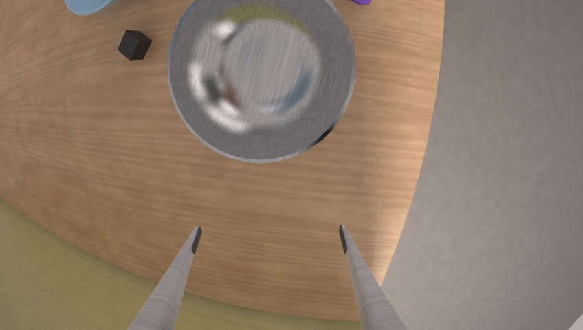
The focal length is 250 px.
Query: Which is farther away in this picture, the surface at (519, 297) or the cube located at (134, 45)? Answer in JSON.
Result: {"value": "surface at (519, 297)"}
Query: what is distance of the surface at (214, 73) to the camera
Measure in inches. Round it. Answer in JSON.
Result: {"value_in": 9}
Query: Where along the depth axis is the bowl located at (261, 75), counting from the camera? Measure in inches. Round it. Answer in JSON.
Result: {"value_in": 9}
Query: What's the distance from my viewpoint to the surface at (78, 82)? Measure in inches. Round it. Answer in JSON.
Result: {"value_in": 10}
Query: Tell me: the surface at (429, 97) or the surface at (106, 190), which is nearer the camera? Answer in JSON.
Result: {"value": "surface at (429, 97)"}
Query: dist the cube located at (134, 45) to the surface at (294, 217)? Measure in inches. Round it. Answer in JSON.
Result: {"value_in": 10}
Query: Has the surface at (294, 217) got more than 8.3 inches of space between it and the camera? Answer in JSON.
Result: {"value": true}
Query: Say whether the surface at (231, 194) is located less than 26 inches from the camera that shot this. Answer in JSON.
Result: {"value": true}
